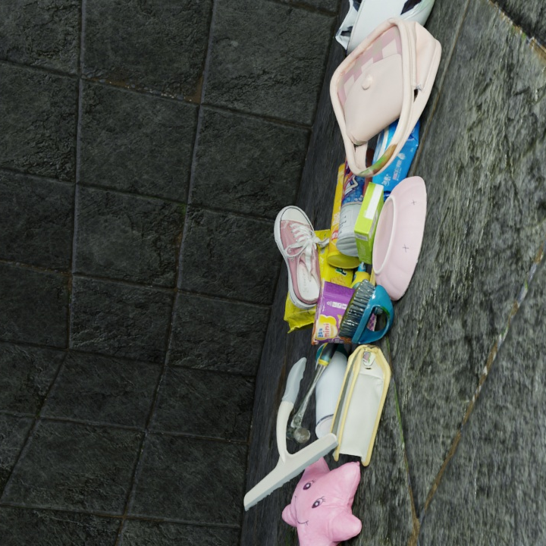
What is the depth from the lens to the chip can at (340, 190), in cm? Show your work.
Edges: (341, 164), (348, 269)
True size across the view ≈ 21.6 cm
Size in the image = sqrt((348 - 341)^2 + (269 - 164)^2) = 105 px
Focal length ≈ 700 px
Depth = focal length * true size / size in the image = 700 * 21.6 / 105 = 144.0 cm
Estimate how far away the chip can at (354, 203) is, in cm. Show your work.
Edges: (356, 175), (347, 255)
True size across the view ≈ 15.5 cm
Size in the image = sqrt((356 - 347)^2 + (255 - 175)^2) = 81 px
Depth = focal length * true size / size in the image = 700 * 15.5 / 81 = 134.0 cm
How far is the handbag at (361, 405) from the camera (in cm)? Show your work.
Edges: (365, 344), (337, 460)
True size across the view ≈ 18.7 cm
Size in the image = sqrt((365 - 337)^2 + (460 - 344)^2) = 119 px
Depth = focal length * true size / size in the image = 700 * 18.7 / 119 = 110.0 cm
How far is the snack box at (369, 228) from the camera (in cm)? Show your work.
Edges: (375, 183), (361, 262)
True size across the view ≈ 13.1 cm
Size in the image = sqrt((375 - 361)^2 + (262 - 183)^2) = 80 px
Depth = focal length * true size / size in the image = 700 * 13.1 / 80 = 114.6 cm
